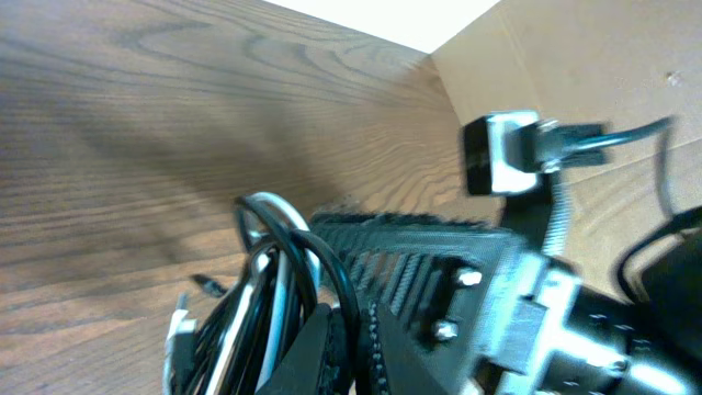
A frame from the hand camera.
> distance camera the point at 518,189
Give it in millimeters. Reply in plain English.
Somewhere near 168 millimeters.
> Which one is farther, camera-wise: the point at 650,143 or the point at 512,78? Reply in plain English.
Looks like the point at 512,78.
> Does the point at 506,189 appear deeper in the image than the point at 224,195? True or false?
false
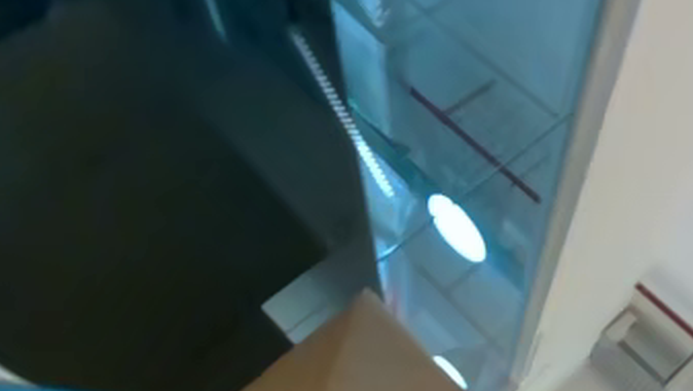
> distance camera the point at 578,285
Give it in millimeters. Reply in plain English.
Somewhere near 1932 millimeters.
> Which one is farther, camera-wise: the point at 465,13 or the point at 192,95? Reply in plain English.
Looks like the point at 465,13.
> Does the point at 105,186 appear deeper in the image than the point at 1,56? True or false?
true
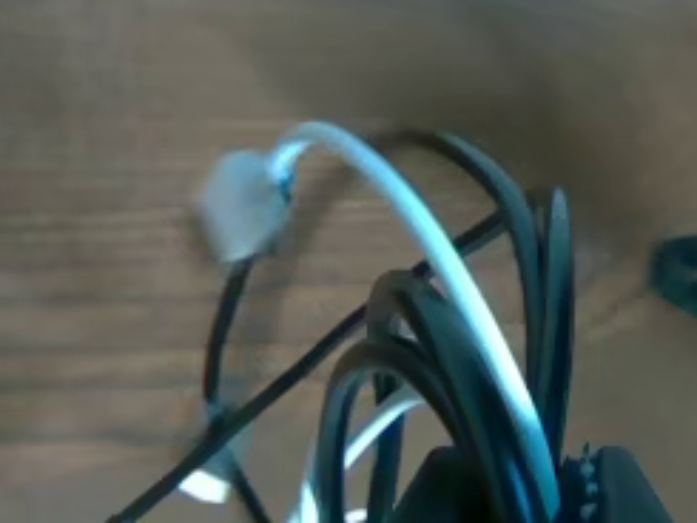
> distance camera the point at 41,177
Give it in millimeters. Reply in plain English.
Somewhere near 363 millimeters.
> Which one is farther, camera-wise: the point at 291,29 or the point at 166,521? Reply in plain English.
Looks like the point at 291,29.
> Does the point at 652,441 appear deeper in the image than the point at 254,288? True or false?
true
